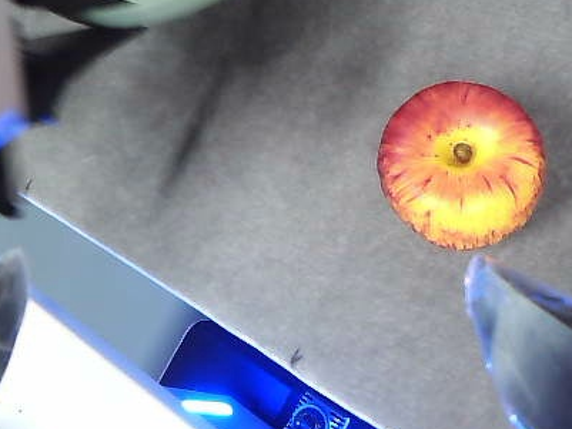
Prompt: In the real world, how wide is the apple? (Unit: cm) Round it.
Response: 7

